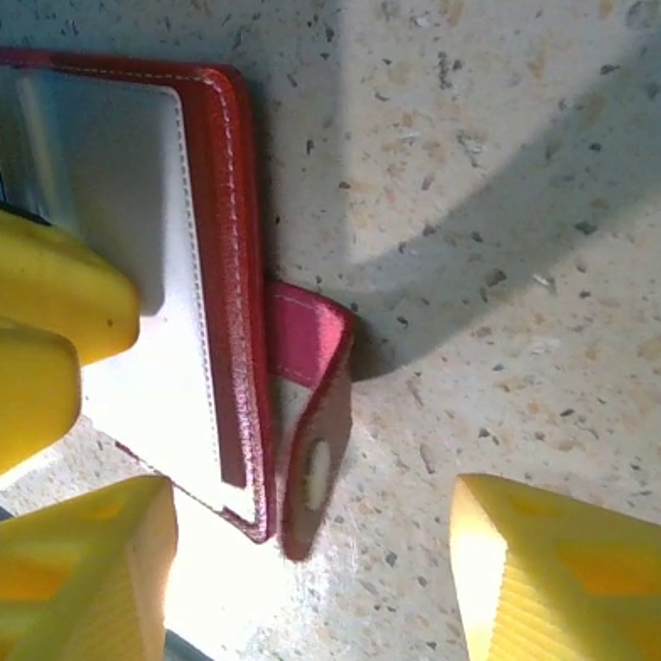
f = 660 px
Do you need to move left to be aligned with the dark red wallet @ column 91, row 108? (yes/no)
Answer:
Yes
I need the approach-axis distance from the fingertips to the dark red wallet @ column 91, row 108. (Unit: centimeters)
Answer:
6.6 centimeters
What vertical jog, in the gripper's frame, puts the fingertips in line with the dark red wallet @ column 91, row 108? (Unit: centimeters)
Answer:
4.1 centimeters up
